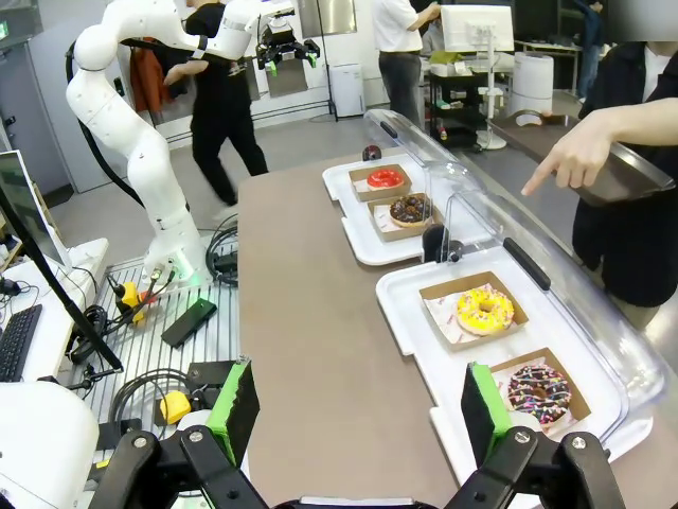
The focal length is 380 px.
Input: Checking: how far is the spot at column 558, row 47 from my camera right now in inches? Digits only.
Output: 167.7
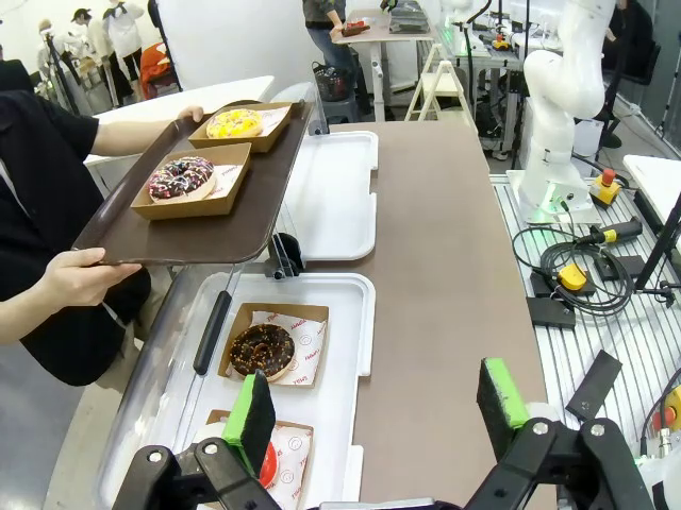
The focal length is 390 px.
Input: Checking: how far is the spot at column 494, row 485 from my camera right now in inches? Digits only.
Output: 3.1
